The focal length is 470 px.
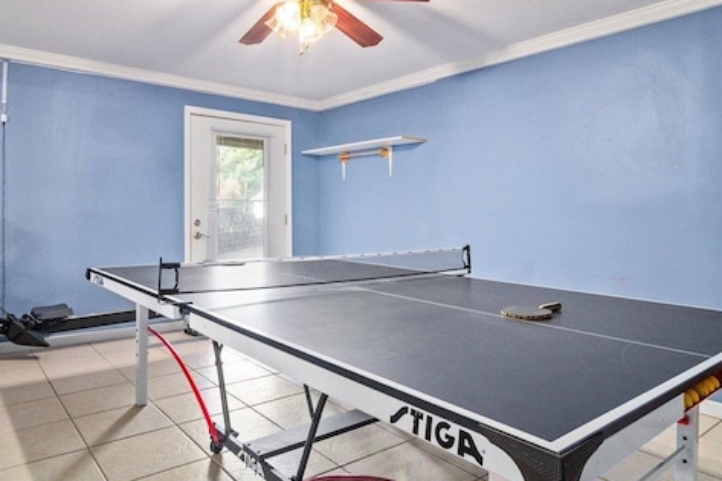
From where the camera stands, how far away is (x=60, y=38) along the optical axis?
3279 mm

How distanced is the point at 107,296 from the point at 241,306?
3017 millimetres

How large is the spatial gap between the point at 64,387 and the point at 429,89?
3.69 meters

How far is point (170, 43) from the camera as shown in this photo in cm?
341

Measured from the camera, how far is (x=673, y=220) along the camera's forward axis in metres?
2.91

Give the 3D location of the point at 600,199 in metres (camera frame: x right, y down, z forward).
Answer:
(1.61, -0.29, 3.22)

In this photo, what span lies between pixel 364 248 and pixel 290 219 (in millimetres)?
938

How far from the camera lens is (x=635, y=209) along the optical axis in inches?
121

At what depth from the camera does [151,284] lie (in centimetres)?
207

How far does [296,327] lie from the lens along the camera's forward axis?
1.40m

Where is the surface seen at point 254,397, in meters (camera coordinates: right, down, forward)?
(-0.67, 0.97, 2.94)

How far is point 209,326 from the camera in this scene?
1.53 m

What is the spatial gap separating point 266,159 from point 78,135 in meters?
1.86

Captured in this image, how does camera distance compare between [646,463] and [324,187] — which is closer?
[646,463]

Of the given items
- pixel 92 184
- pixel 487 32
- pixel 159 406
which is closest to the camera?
pixel 159 406

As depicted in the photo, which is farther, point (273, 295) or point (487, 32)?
point (487, 32)

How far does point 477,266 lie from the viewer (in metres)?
3.93

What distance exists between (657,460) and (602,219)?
1487mm

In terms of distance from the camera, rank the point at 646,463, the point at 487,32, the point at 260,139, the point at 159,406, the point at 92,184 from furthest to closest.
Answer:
the point at 260,139
the point at 92,184
the point at 487,32
the point at 159,406
the point at 646,463

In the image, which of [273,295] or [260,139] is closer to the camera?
[273,295]

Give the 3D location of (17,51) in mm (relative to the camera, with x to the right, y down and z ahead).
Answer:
(-2709, -1493, 3467)

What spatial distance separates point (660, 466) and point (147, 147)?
4282 millimetres

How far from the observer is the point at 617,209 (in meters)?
3.14
